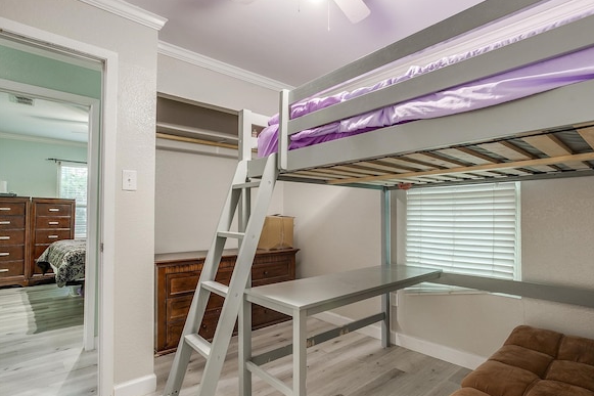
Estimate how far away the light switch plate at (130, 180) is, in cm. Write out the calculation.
Opposite edges: (129, 169), (129, 191)
Physical span ≈ 13.7 cm
Apparent span = 191 − 169 = 22 px
Focal length ≈ 320 px
Depth = focal length × physical span / apparent span = 320 × 13.7 / 22 = 199.3 cm
